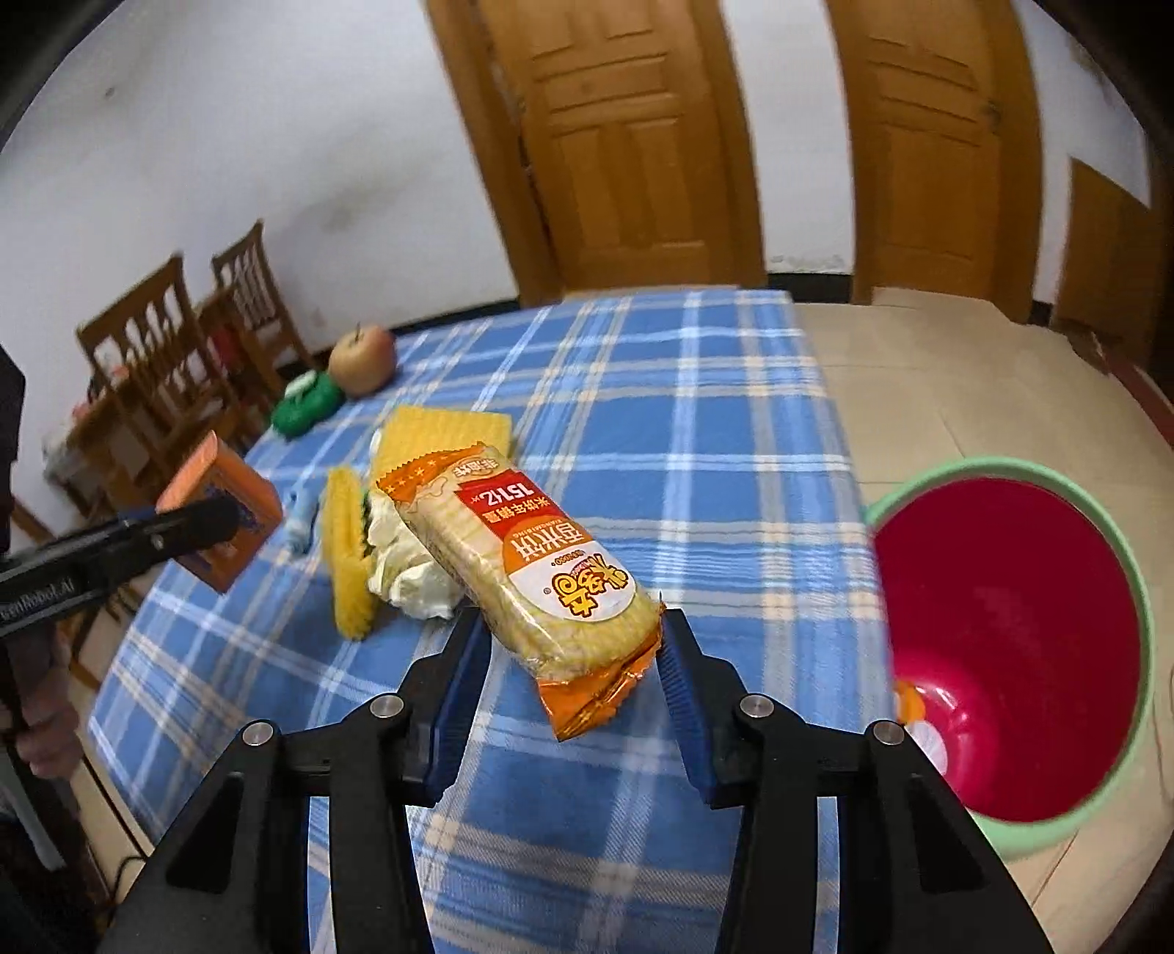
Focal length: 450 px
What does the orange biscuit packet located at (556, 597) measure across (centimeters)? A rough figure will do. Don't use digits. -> Four centimetres
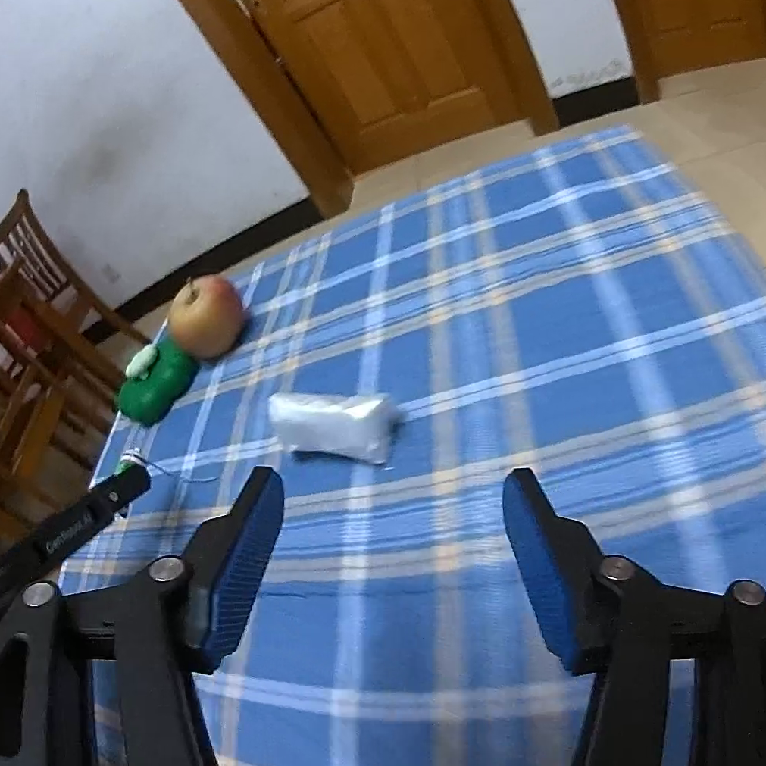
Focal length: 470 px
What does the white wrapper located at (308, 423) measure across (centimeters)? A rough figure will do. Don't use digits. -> Three centimetres
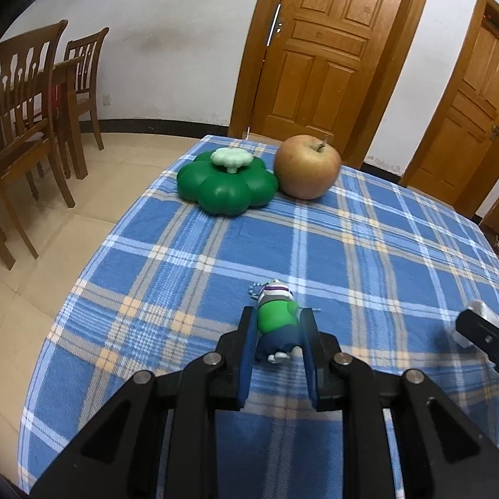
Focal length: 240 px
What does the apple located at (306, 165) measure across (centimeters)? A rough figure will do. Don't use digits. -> Six centimetres
